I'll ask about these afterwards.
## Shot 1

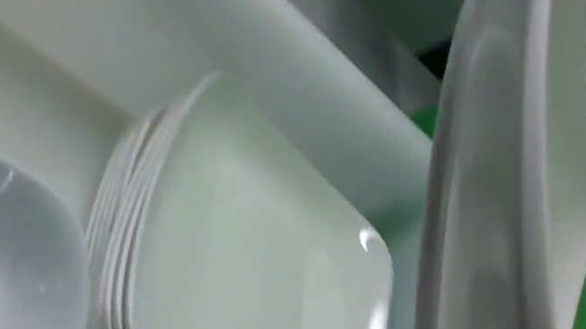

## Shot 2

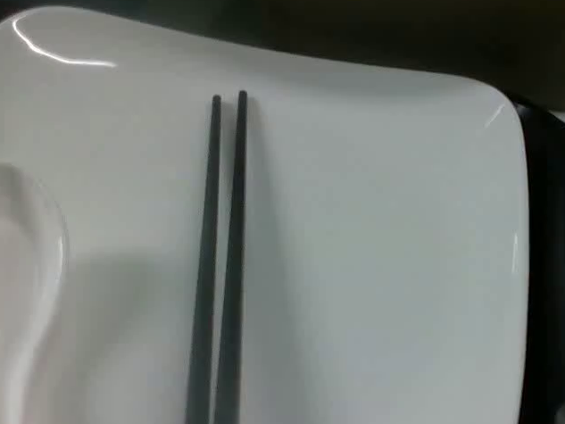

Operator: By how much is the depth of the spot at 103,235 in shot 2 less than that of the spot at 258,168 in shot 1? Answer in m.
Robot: 0.265 m.
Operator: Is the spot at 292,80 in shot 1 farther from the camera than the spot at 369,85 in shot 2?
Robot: Yes.
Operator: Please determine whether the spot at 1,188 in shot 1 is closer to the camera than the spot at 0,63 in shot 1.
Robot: Yes.
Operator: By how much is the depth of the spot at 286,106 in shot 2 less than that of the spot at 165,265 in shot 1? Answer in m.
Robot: 0.098 m.
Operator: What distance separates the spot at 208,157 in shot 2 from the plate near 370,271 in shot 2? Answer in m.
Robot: Around 0.090 m.
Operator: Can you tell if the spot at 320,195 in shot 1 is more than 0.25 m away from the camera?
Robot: Yes.
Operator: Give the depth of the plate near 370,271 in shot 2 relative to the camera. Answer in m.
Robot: Around 0.293 m.
